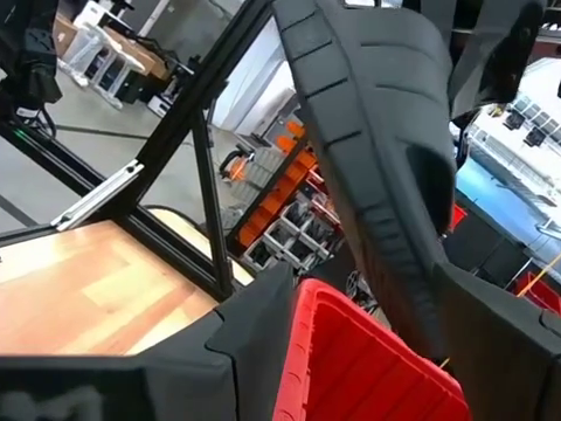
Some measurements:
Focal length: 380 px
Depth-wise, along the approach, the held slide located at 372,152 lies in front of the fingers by 2.1 cm.
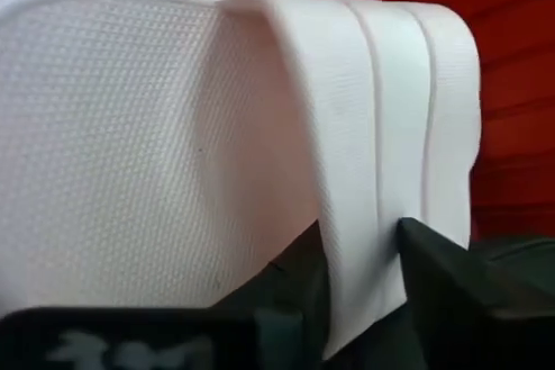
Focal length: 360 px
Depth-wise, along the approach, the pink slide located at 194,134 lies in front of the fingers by 0.8 cm.
